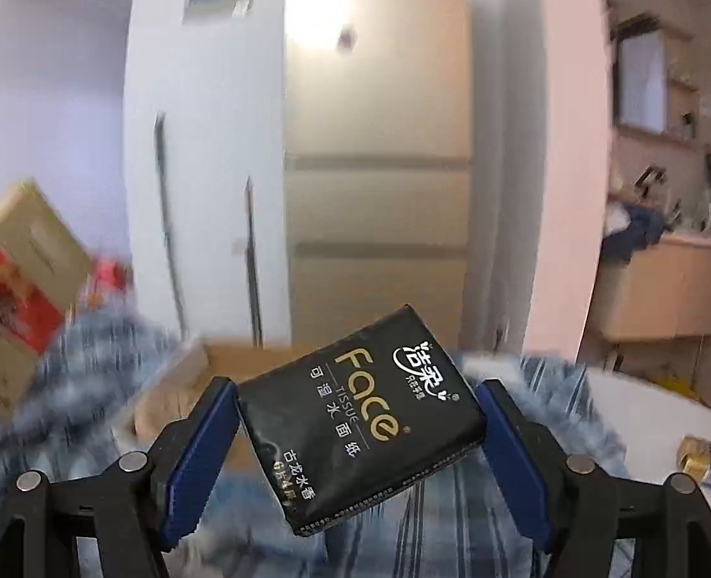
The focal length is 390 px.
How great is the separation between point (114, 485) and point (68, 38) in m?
3.57

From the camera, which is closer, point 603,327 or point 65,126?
point 603,327

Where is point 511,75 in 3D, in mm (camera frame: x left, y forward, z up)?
(-603, 1264, 817)

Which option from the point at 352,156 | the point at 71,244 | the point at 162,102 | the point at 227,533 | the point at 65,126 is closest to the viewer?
the point at 71,244

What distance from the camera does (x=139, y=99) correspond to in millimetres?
1458

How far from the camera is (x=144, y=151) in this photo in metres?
1.54

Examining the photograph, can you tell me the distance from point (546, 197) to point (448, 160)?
354 mm

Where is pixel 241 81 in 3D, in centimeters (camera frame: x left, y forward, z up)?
(47.6, 142.2, 86.2)

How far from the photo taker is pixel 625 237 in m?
1.07

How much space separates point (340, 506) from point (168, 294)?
1890mm

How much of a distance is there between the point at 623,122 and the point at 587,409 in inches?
62.22

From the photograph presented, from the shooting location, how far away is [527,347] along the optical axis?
1.25 metres

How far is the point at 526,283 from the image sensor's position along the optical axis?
4.082 ft

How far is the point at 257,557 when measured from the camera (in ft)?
0.69

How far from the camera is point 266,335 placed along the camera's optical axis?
69.84 inches

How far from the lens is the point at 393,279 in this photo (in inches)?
43.97

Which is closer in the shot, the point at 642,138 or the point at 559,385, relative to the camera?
the point at 559,385

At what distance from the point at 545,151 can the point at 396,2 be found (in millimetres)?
625

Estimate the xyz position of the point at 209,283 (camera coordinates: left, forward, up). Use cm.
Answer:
(67.3, 172.2, 2.2)

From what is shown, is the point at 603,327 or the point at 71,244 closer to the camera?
the point at 71,244

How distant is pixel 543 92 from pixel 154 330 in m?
1.21

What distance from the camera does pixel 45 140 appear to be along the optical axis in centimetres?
210.2

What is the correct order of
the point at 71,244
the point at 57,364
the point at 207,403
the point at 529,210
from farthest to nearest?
1. the point at 529,210
2. the point at 57,364
3. the point at 71,244
4. the point at 207,403
